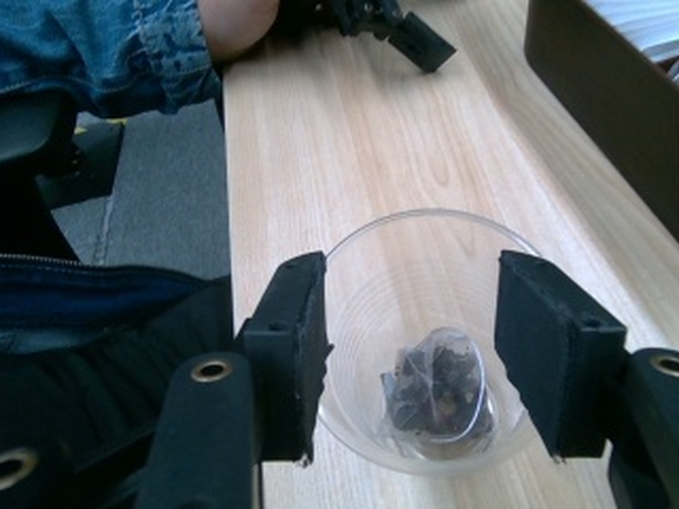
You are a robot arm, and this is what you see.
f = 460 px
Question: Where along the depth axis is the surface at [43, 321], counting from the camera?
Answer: approximately 297 mm

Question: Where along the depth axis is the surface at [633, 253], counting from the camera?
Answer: approximately 208 mm

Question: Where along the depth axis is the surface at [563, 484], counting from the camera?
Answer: approximately 166 mm

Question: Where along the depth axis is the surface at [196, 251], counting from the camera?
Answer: approximately 1121 mm

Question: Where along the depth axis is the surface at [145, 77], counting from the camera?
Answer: approximately 340 mm

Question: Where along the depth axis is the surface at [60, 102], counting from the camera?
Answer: approximately 320 mm

